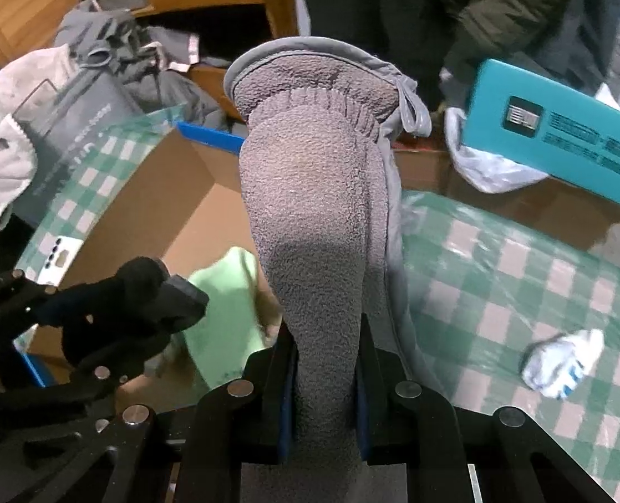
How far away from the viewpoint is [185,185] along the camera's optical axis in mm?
385

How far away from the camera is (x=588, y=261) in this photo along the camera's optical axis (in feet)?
0.90

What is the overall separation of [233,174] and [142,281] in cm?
24.1

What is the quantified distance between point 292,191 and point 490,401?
28.0 cm

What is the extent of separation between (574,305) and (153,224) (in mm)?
468

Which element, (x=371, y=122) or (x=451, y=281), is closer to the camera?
(x=371, y=122)

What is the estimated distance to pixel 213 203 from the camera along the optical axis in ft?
1.36

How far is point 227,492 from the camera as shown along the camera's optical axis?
0.160ft

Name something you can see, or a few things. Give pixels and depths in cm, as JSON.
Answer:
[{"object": "floppy grey fleece glove", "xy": [317, 190], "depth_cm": 10.3}]

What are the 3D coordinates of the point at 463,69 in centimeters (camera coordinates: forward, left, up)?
(37.6, -20.3, 24.2)

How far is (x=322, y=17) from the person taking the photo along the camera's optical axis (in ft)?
1.46

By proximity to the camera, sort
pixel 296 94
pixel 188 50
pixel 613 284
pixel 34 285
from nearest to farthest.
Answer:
pixel 296 94 < pixel 34 285 < pixel 613 284 < pixel 188 50

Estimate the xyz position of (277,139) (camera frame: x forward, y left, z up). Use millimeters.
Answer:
(112, 11, 38)

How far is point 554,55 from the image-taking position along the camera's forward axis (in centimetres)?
31.4

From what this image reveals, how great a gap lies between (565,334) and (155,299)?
35.3 cm

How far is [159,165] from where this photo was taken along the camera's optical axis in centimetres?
34.0

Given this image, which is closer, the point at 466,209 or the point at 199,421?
the point at 199,421

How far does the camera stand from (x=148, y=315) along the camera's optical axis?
150 mm
